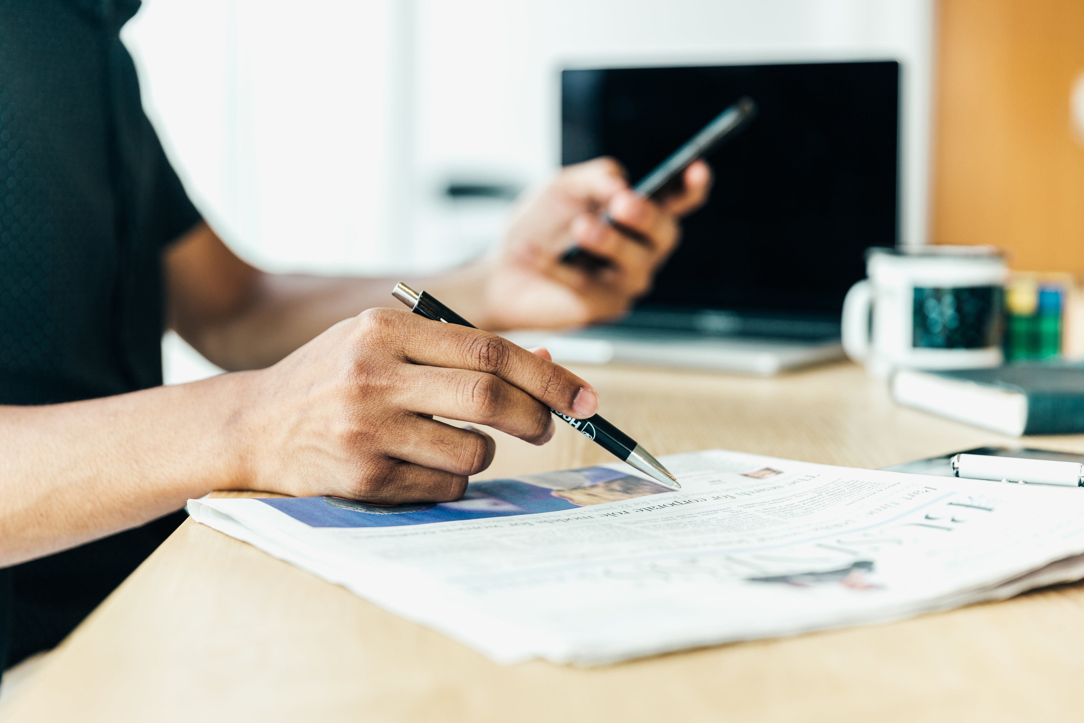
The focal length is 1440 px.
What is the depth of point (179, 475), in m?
0.648
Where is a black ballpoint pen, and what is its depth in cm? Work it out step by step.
Position in the image: (584, 427)
Endpoints: (396, 284), (680, 488)
Size in the image = √((680 − 396)² + (488 − 284)²) = 350 px
Real size ≈ 15.4 cm
Distance from the camera = focal length × real size ÷ size in the image = 1440 × 15.4 ÷ 350 = 63.4 cm
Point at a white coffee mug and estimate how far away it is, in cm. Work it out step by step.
Position in the image: (927, 309)
Endpoints: (842, 326), (1003, 292)
Size in the image = √((1003 − 842)² + (326 − 292)²) = 165 px
Real size ≈ 10.2 cm
Distance from the camera = focal length × real size ÷ size in the image = 1440 × 10.2 ÷ 165 = 89.0 cm
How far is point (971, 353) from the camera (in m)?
0.892
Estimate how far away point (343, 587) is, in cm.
55.2
